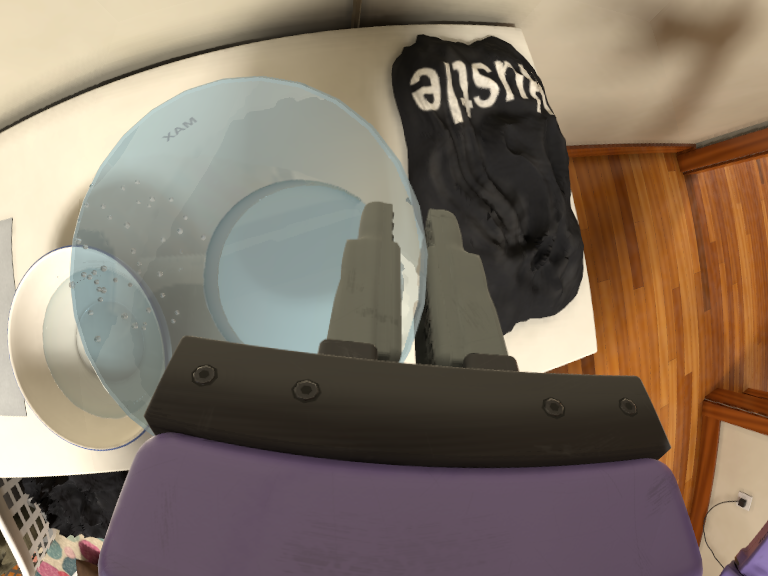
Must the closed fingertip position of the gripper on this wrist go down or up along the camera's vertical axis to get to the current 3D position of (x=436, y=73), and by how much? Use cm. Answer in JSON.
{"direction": "up", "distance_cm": 16.0}

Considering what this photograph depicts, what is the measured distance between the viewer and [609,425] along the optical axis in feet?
0.200

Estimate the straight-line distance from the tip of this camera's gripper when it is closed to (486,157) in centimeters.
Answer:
19.1

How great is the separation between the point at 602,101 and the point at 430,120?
1.963 feet

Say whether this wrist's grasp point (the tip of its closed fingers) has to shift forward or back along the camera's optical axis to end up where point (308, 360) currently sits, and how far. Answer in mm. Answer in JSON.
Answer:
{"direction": "back", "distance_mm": 85}

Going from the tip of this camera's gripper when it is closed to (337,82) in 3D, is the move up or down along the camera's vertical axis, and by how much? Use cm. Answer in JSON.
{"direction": "up", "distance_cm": 16.1}

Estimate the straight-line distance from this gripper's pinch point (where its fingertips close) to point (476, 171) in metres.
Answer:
0.184

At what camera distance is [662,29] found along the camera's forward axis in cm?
35.7

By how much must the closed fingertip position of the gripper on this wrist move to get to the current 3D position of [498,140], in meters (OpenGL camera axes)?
(0.084, 0.099, -0.140)

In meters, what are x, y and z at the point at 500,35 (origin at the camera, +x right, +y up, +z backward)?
(0.122, 0.264, -0.341)

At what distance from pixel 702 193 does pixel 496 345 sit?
1.891 metres

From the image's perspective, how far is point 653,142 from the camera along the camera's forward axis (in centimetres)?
110.3

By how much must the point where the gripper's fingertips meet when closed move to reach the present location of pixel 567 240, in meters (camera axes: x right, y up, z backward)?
(0.149, 0.021, -0.160)

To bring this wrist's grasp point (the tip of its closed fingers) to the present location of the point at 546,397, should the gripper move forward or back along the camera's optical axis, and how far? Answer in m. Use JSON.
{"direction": "back", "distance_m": 0.086}

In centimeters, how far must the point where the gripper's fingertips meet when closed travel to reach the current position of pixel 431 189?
16.6

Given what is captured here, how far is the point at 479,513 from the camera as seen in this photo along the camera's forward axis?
0.047m

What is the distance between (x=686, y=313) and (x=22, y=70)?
1.928 metres

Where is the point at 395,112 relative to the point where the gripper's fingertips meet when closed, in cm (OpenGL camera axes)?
(0.2, 13.4, -17.0)

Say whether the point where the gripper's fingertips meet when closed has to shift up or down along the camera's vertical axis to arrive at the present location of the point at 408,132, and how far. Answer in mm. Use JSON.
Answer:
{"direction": "up", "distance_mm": 112}

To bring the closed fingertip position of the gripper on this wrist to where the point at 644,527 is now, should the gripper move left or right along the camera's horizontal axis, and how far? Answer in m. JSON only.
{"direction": "right", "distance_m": 0.032}
